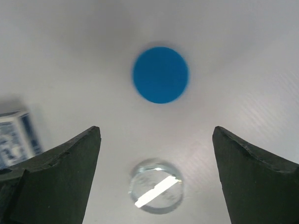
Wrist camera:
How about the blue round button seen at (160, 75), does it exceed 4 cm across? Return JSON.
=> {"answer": true}
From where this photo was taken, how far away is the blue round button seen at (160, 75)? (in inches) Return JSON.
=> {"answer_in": 7.5}
